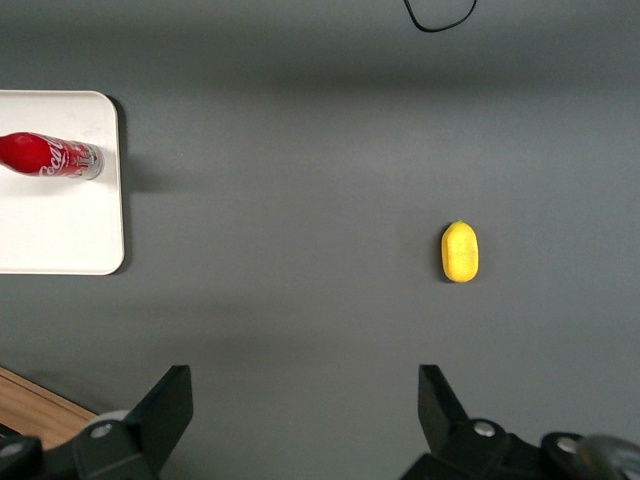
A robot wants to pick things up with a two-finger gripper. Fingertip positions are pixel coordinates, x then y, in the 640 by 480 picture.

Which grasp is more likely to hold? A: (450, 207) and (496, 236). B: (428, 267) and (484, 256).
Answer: B

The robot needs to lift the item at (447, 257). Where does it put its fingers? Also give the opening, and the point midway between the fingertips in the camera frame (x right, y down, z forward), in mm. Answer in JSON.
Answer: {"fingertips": [[438, 276], [474, 227]], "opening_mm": 87, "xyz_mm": [191, 17, 558]}

